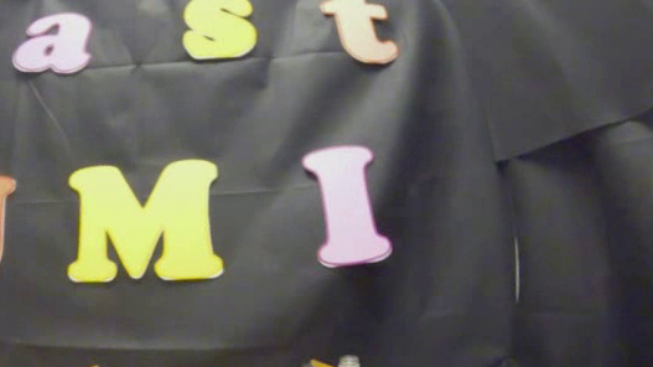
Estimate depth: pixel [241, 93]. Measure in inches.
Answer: 36.9 inches
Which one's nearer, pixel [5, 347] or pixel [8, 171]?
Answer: pixel [5, 347]
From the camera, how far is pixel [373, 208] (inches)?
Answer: 35.8 inches
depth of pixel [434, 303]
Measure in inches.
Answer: 35.4 inches
